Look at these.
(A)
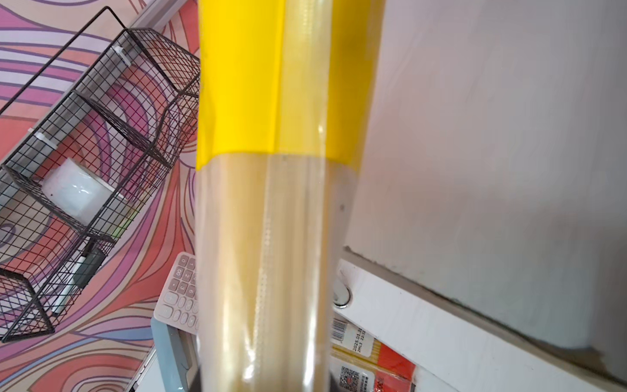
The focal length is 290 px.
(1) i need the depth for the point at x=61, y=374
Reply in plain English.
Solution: Seen from the camera, the point at x=61, y=374 lies at a depth of 17.7 in.
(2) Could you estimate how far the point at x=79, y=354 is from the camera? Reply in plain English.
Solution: The range from the camera to the point at x=79, y=354 is 18.5 in.
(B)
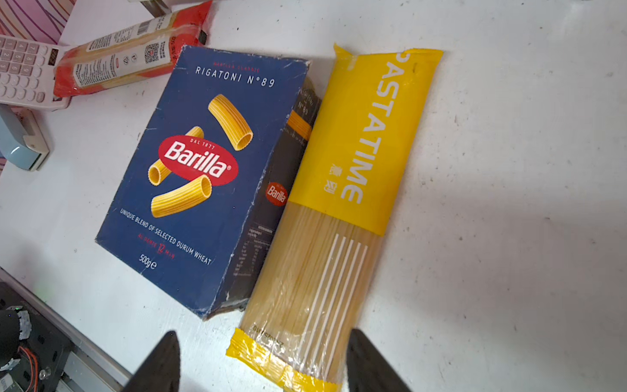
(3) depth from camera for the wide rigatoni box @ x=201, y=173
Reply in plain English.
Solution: The distance between the lens and the wide rigatoni box @ x=201, y=173 is 8.8 in.
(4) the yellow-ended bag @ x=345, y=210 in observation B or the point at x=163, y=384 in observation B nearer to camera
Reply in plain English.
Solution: Out of the yellow-ended bag @ x=345, y=210 in observation B and the point at x=163, y=384 in observation B, closest to the camera is the point at x=163, y=384 in observation B.
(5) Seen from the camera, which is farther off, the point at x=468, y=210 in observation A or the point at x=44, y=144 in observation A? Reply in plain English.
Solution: For the point at x=468, y=210 in observation A versus the point at x=44, y=144 in observation A, the deeper object is the point at x=44, y=144 in observation A.
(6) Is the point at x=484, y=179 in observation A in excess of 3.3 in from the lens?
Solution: yes
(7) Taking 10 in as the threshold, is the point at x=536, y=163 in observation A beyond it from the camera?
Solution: no
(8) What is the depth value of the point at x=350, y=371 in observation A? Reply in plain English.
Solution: Along the camera's viewing axis, the point at x=350, y=371 in observation A is 15.9 in out.
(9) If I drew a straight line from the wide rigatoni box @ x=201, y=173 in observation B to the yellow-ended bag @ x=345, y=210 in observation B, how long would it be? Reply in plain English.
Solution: The actual distance between the wide rigatoni box @ x=201, y=173 in observation B and the yellow-ended bag @ x=345, y=210 in observation B is close to 4.6 in.
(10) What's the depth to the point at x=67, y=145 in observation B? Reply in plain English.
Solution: The camera depth at the point at x=67, y=145 in observation B is 15.3 in.
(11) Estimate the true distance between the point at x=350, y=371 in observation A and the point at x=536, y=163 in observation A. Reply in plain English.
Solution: The distance from the point at x=350, y=371 in observation A to the point at x=536, y=163 in observation A is 14.0 in.
